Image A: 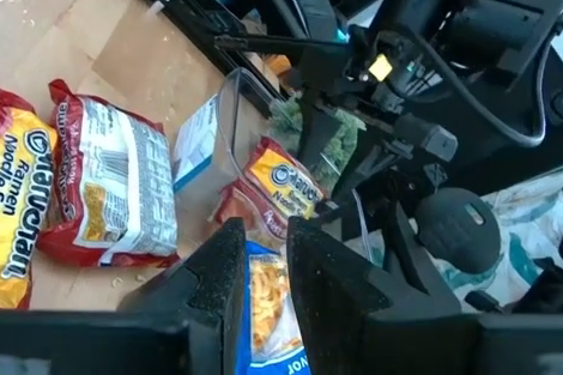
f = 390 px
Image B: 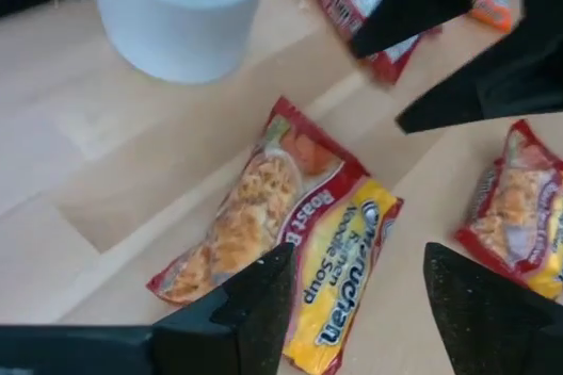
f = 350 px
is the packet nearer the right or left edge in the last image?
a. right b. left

a

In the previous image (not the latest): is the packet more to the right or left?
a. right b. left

b

